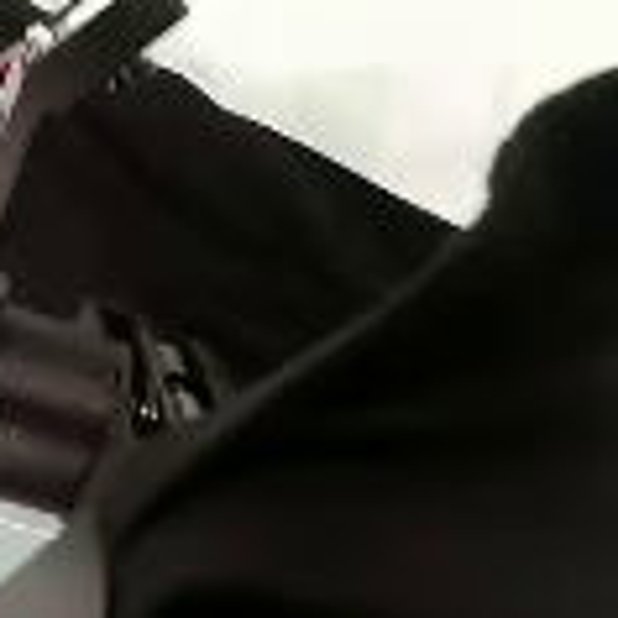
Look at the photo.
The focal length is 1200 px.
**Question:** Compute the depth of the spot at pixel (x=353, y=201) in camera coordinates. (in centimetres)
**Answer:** 48.2

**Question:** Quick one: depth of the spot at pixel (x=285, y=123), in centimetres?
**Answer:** 50.1

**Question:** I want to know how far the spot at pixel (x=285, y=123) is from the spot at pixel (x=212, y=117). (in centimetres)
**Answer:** 3.0

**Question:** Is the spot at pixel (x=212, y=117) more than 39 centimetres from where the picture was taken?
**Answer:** Yes

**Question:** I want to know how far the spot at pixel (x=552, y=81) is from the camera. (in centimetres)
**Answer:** 46.3

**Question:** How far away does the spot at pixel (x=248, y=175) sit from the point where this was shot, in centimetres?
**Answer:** 49.4

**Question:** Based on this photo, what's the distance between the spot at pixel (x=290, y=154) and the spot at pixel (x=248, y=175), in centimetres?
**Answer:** 1.9

